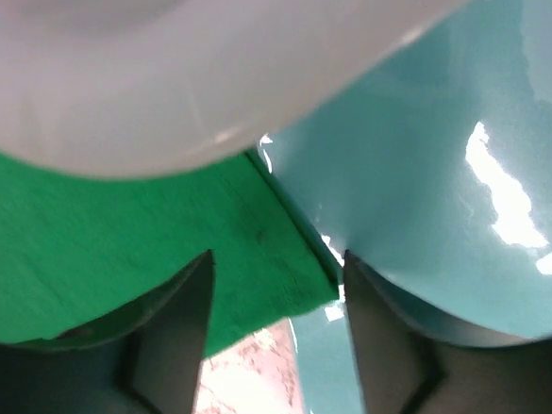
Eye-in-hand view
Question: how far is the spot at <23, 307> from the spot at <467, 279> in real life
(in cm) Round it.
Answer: 26cm.

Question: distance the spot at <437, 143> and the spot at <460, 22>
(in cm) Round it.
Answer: 4cm.

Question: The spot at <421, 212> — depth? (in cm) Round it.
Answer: 13cm.

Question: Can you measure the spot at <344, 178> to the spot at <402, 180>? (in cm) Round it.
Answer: 2cm.

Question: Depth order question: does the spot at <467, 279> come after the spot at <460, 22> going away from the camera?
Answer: Yes.

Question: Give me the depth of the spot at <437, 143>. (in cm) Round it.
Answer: 12cm.

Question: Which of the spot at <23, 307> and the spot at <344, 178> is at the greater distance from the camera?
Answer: The spot at <23, 307>.

